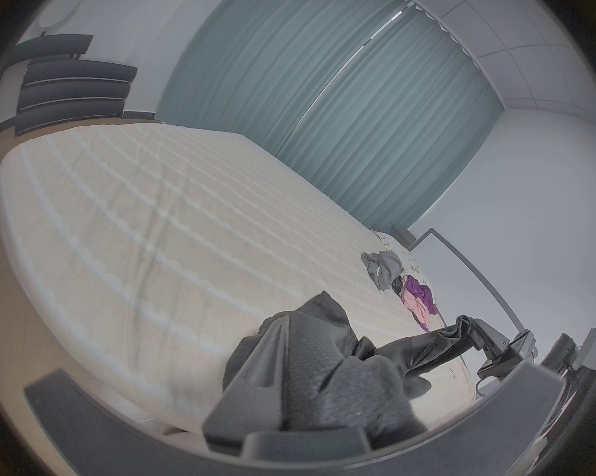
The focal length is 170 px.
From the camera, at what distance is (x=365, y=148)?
1.449 m

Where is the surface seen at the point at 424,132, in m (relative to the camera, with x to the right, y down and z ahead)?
(1.286, -1.061, 1.278)

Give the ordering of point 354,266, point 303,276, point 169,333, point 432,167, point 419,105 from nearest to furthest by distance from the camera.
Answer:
point 169,333, point 303,276, point 354,266, point 419,105, point 432,167

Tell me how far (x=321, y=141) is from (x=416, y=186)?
1.136 m

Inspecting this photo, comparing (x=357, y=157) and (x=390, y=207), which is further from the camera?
(x=390, y=207)

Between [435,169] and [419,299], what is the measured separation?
158.9 centimetres

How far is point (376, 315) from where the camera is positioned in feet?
1.507

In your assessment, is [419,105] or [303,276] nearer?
[303,276]

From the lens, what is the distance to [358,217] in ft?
5.973

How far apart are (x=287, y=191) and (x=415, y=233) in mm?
1652

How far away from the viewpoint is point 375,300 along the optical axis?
528mm

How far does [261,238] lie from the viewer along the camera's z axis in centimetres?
38.7

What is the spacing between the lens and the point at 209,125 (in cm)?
141.8

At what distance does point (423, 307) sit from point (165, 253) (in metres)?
0.963

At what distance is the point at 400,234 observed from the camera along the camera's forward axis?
173.9cm

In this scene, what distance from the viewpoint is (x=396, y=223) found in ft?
5.939

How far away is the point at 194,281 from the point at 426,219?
7.039 feet

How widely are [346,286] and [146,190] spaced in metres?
0.549

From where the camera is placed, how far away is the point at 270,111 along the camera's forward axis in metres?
1.342

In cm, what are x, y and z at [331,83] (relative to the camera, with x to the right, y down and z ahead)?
(31.3, -140.6, 117.1)

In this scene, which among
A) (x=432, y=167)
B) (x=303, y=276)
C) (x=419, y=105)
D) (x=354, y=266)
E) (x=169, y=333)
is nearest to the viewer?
(x=169, y=333)

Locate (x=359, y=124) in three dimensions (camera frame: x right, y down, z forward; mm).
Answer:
(583, -1064, 1343)

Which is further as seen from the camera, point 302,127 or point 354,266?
point 302,127
